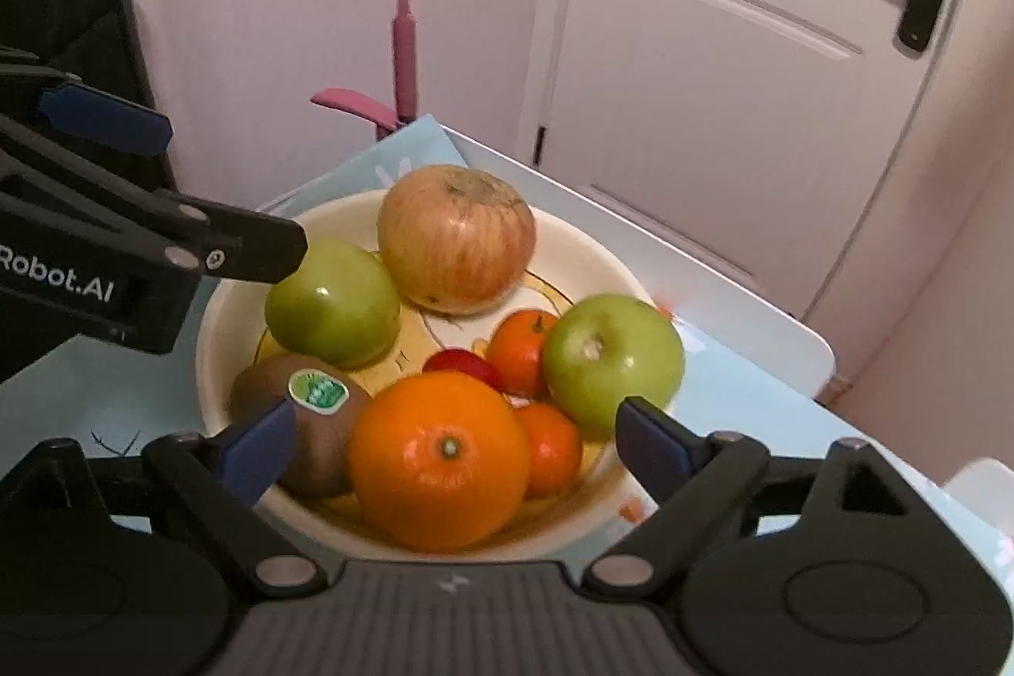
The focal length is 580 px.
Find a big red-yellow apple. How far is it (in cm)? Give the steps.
Position in the image: (454, 239)
Edge pixels: (377, 240), (536, 240)
Span in the image = 536 − 377 = 159 px
True span ≈ 7.1 cm
Distance from the camera = focal length × true span ÷ span in the image = 580 × 7.1 ÷ 159 = 25.9 cm
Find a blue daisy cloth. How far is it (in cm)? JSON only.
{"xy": [82, 397], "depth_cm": 22.1}
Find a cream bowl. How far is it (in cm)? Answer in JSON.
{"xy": [212, 326], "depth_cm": 22.6}
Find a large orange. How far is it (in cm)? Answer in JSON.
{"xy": [440, 460], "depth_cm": 16.0}
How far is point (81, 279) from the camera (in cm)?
8.2
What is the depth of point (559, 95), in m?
1.29
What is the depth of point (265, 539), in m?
0.06
